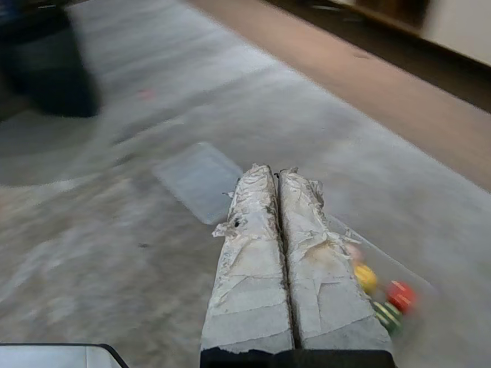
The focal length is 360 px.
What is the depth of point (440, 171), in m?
0.955
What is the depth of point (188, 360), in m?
0.684
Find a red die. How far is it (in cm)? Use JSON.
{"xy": [401, 296], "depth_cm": 68.4}
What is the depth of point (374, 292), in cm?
73.4
